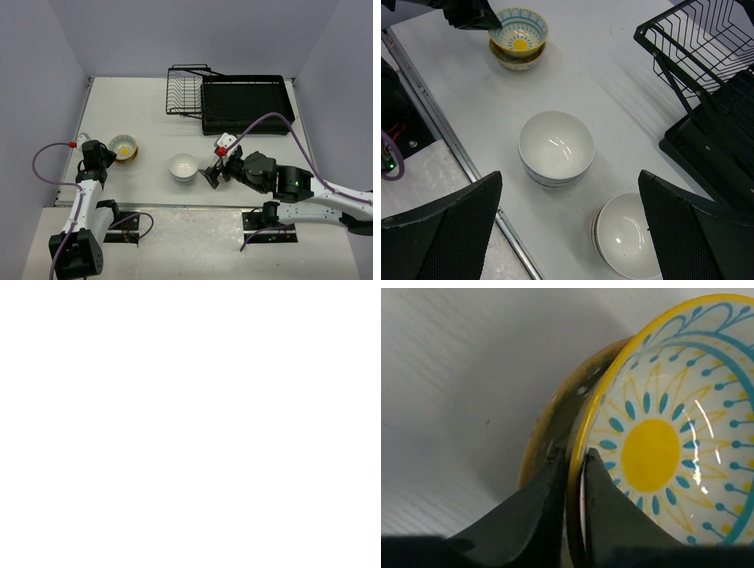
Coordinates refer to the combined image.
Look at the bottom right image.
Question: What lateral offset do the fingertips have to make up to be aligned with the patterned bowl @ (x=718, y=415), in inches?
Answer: right by 2.4

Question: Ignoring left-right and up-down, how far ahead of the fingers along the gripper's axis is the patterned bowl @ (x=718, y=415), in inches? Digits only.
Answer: 1.9

